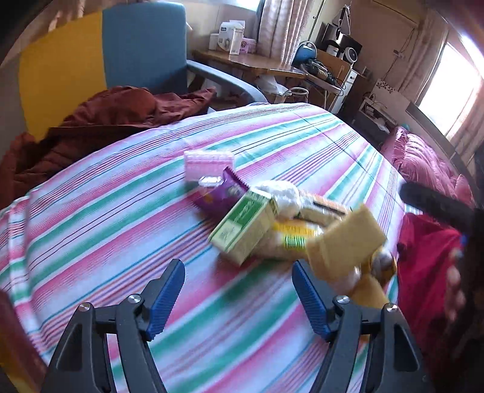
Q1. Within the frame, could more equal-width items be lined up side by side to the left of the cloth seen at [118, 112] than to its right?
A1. no

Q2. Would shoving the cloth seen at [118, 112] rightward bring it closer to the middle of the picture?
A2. yes

